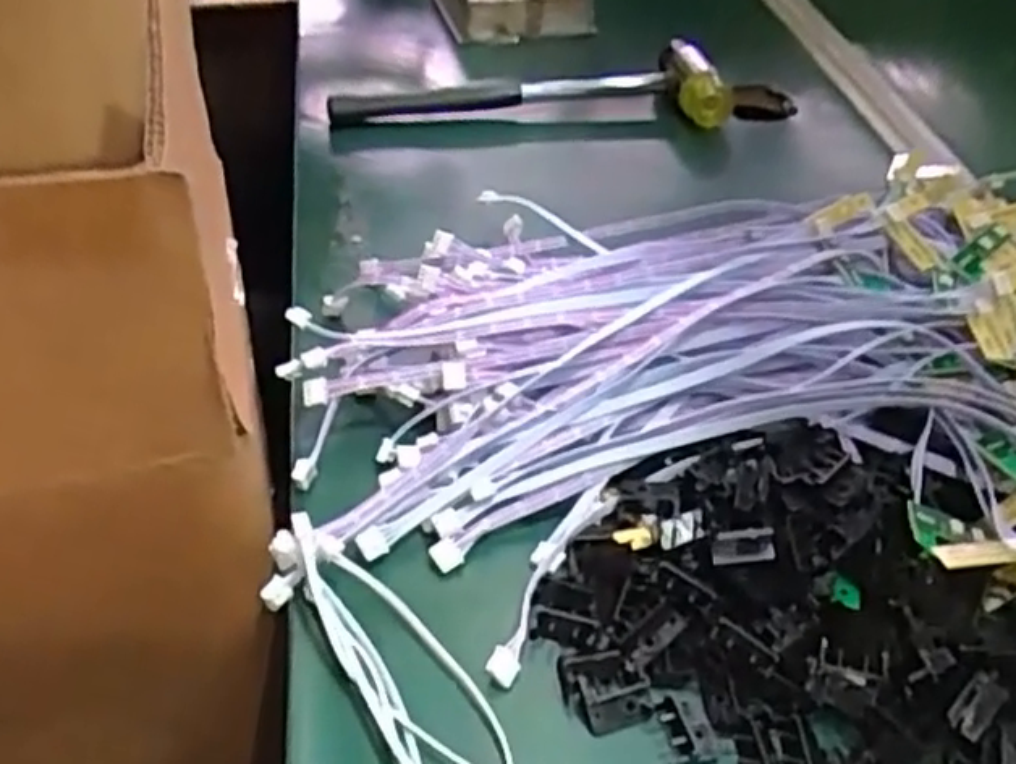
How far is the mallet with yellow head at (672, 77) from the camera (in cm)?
70.3
